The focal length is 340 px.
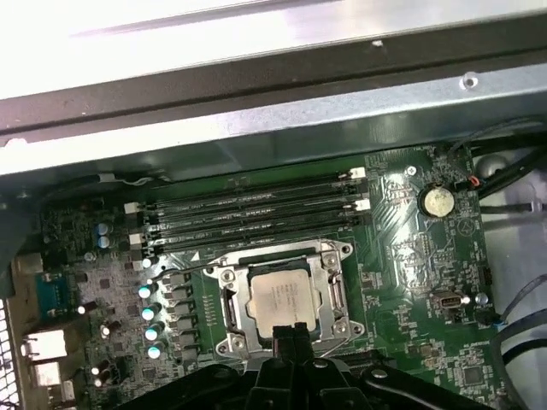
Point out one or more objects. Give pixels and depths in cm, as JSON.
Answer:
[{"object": "circuit board", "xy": [410, 257], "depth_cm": 23.2}, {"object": "cpu cover", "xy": [228, 310], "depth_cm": 22.9}]

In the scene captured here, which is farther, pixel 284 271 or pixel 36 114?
pixel 284 271

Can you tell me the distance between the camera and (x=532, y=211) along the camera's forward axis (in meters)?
0.244

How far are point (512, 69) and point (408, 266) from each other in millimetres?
171

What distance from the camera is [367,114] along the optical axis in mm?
84

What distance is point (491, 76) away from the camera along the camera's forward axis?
8.2 cm

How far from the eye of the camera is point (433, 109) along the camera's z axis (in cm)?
8.7

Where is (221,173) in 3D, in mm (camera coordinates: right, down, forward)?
(-33, -23, 226)

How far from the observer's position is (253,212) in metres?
0.232

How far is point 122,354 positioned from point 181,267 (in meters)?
0.074

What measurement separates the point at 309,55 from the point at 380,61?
0.057ft

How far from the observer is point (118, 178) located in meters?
0.197

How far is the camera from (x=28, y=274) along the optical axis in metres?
0.217

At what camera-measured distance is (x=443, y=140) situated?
0.221 metres

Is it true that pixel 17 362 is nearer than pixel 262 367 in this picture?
No

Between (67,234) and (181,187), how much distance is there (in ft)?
0.288

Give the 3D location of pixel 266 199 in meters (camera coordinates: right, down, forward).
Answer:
(-0.004, -0.006, 0.231)

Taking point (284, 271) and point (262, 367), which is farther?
point (284, 271)
